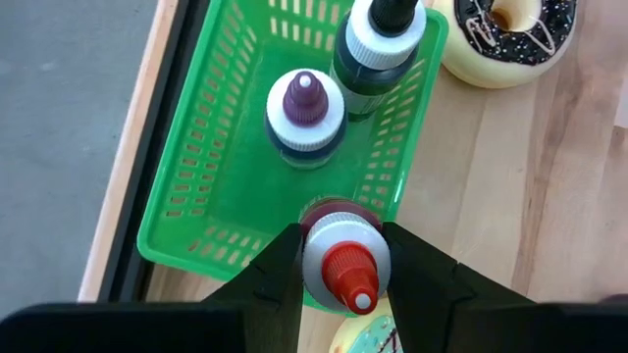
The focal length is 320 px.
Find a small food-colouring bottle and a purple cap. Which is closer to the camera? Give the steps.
Small food-colouring bottle: pixel (383, 25), depth ≈ 10.6 cm
Purple cap: pixel (306, 103), depth ≈ 12.6 cm
Comparison: 10.6 < 12.6
Closer to the camera: small food-colouring bottle
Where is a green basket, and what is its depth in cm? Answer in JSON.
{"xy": [230, 194], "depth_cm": 20.3}
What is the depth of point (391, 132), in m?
0.175
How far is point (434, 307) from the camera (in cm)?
6.8
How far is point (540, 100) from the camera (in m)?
0.211
